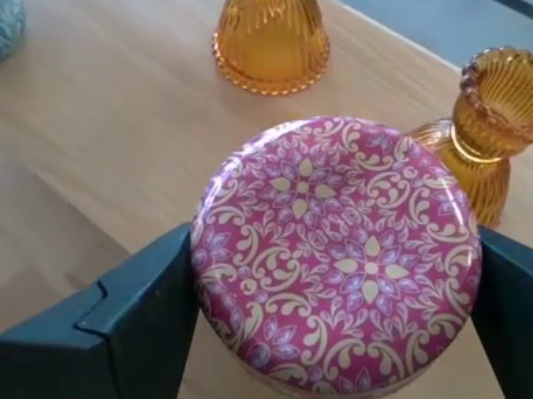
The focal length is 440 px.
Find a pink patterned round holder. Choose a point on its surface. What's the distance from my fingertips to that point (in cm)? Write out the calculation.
Where the fingertips would meet: pixel (339, 240), depth ≈ 10.9 cm
Pink patterned round holder: pixel (336, 250), depth ≈ 8.6 cm
Ahead = object depth − fingertip depth = 8.6 − 10.9 = -2.3 cm
Right of the fingertips ≈ -0.3 cm
Down from the fingertips ≈ -0.2 cm
Distance = √(ahead² + right² + down²) = √((-2.3)² + (-0.3)² + (-0.2)²) = 2.3 cm
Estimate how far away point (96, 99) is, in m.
0.240
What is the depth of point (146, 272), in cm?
7.7
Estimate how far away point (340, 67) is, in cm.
25.8
